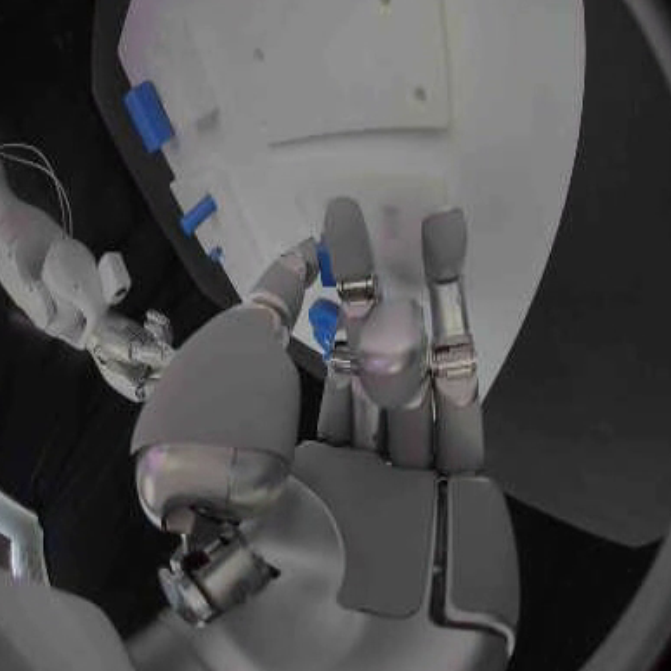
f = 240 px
The depth of the spot at column 503, row 363 is 0.149 metres.
The depth of the board located at column 363, row 49 is 0.069 metres.
The depth of the spot at column 188, row 149 is 0.175 metres.
The depth of the spot at column 122, row 377 is 0.240 metres.
The depth of the spot at column 226, row 169 is 0.166 metres.
The depth of the spot at column 418, row 61 is 0.064 metres.
